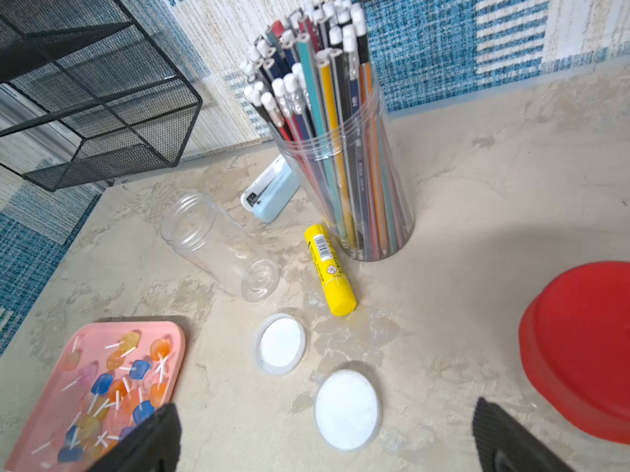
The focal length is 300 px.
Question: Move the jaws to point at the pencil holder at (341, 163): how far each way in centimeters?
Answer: 0.7 centimeters to the right and 4.5 centimeters up should do it.

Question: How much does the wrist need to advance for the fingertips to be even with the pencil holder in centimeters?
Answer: 15.6 centimeters along the approach axis.

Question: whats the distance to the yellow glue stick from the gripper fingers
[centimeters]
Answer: Close to 19.3 centimeters.

